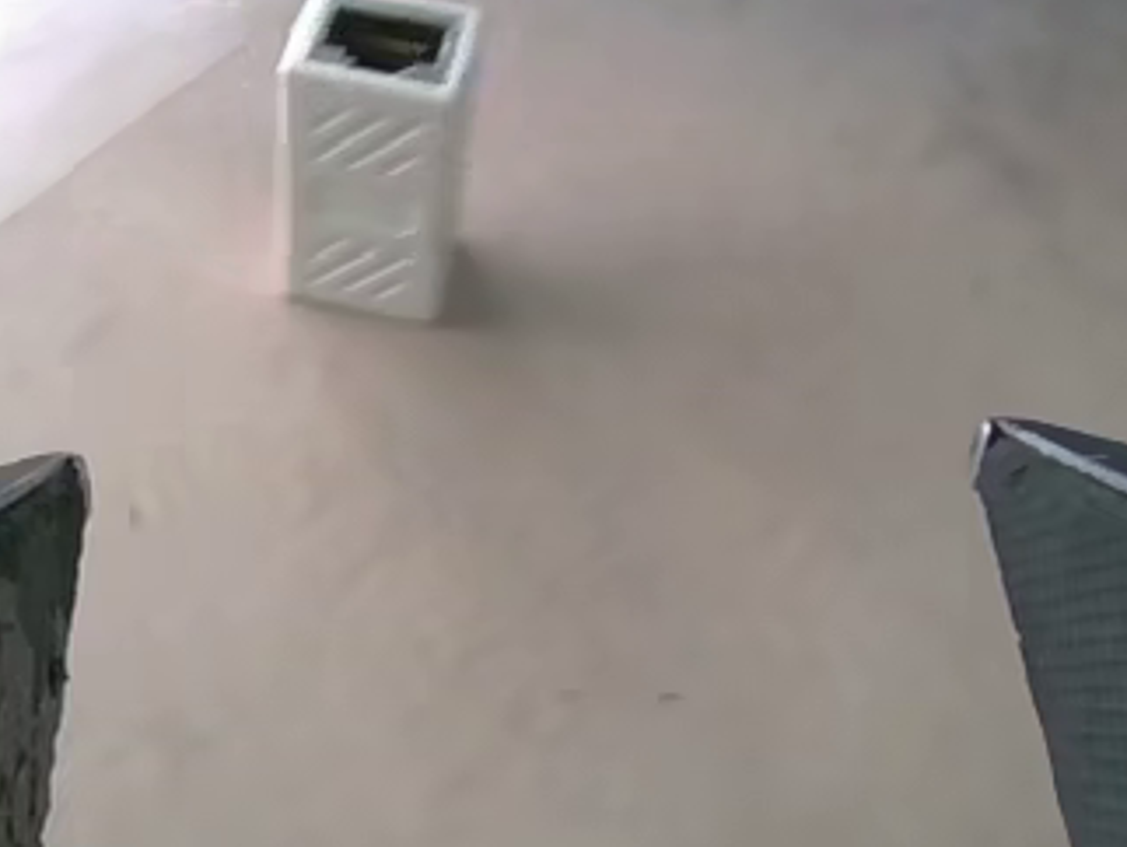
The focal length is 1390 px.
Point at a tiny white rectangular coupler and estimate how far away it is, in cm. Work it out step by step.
Position in the image: (376, 155)
Endpoints: (280, 143), (465, 161)
Apparent size = √((465 − 280)² + (161 − 143)²) = 186 px
Actual size ≈ 2.1 cm
Depth = focal length × actual size / apparent size = 1390 × 2.1 / 186 = 15.7 cm
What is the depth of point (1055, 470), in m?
0.091
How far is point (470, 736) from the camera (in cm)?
13.3
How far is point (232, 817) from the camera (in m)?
0.127
